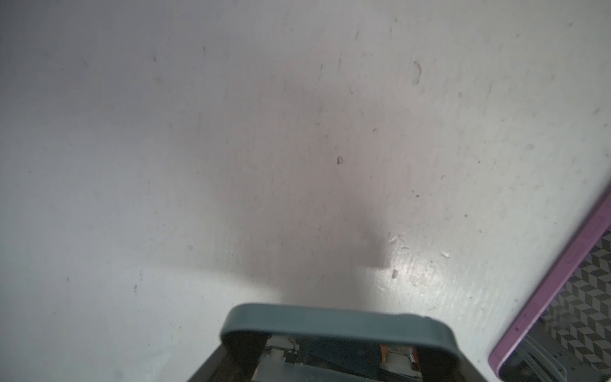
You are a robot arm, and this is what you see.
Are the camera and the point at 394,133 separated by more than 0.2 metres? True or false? False.
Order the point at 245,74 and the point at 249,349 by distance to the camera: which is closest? The point at 249,349.
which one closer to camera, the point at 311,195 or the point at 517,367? The point at 311,195.
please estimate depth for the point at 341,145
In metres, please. 0.101 metres.
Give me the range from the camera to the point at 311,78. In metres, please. 0.094 metres.
